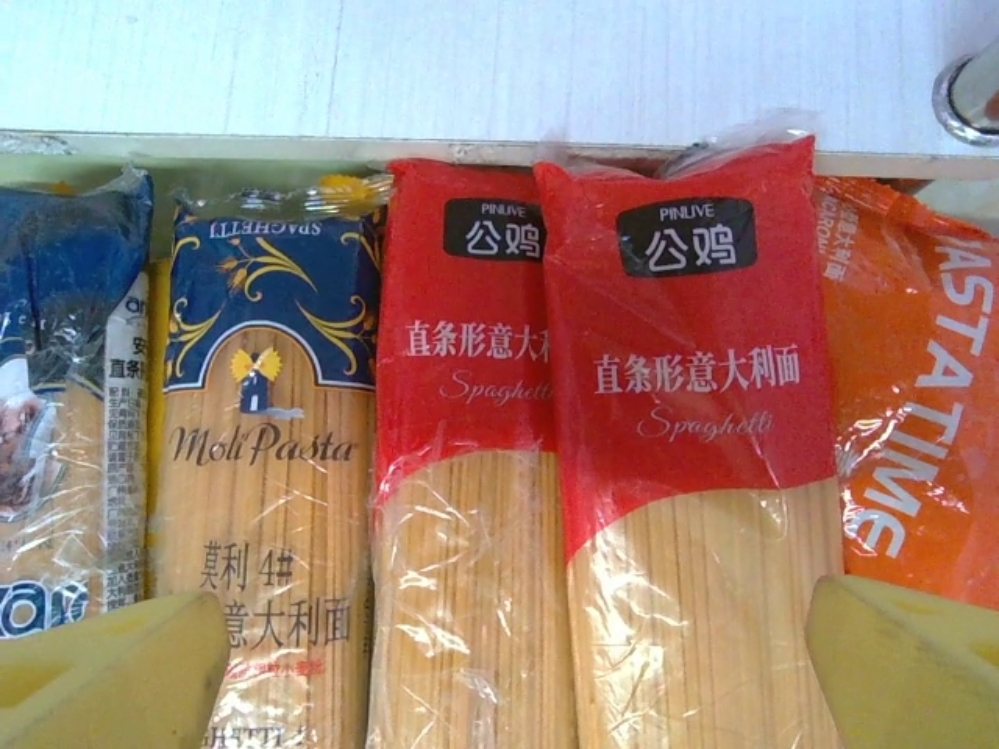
Suppose a check flags an error unless the blue-topped pack sits right of the gripper from the camera's view. Would the check pass? No.
From the camera's perspective, should a hand pushing the blue-topped pack sideways away from the gripper start on its right or left side? Right.
